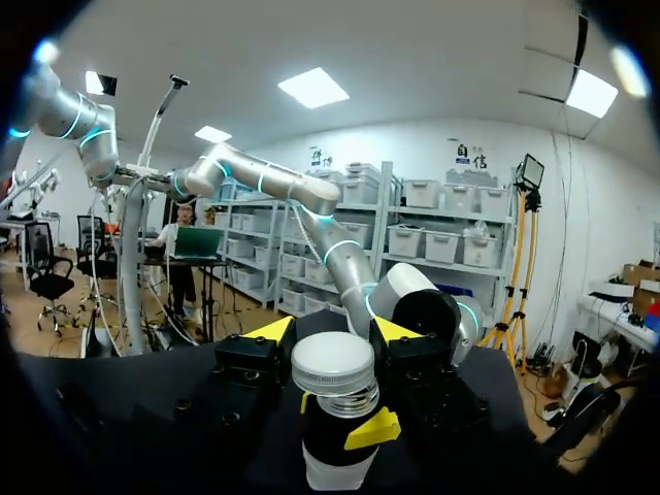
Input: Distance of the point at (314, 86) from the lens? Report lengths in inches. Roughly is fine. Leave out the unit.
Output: 72
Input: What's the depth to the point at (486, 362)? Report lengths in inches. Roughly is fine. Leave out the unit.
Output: 17
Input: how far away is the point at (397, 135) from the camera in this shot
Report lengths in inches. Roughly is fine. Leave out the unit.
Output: 91
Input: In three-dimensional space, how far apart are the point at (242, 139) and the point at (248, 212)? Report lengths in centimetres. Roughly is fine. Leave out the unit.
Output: 150
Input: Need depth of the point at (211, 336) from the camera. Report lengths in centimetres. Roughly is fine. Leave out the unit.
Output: 131
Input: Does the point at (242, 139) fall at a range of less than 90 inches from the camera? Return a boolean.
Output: false
